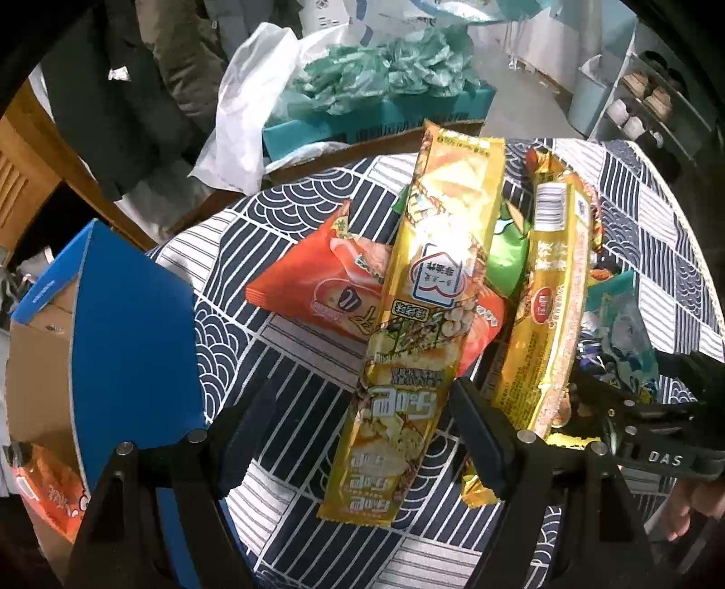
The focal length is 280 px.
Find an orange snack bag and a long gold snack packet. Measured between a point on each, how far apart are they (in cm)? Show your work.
Orange snack bag: pixel (326, 283), depth: about 15.3 cm
Long gold snack packet: pixel (434, 279), depth: about 10.5 cm
Gap in the image plane: about 4.8 cm
Depth gap = 15.3 - 10.5 = 4.8 cm
Total distance = sqrt(gap in the image plane^2 + depth gap^2) = sqrt(4.8^2 + 4.8^2) = 6.8 cm
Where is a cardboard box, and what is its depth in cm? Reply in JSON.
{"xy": [401, 113], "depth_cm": 28.4}
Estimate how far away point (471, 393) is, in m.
0.094
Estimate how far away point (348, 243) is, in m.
0.162
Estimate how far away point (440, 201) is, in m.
0.103
